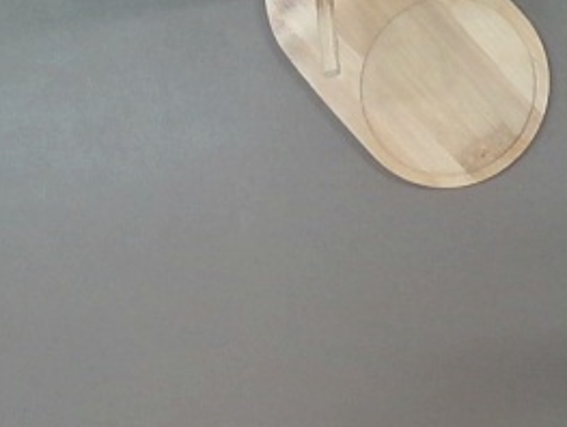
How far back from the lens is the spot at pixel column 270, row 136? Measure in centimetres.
60.5
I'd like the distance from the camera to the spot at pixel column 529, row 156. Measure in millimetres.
587
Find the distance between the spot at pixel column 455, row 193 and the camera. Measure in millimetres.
594
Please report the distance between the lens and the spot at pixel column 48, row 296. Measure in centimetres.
62.9
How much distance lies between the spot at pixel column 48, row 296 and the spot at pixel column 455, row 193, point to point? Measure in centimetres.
30.9
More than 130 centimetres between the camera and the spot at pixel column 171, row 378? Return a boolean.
false
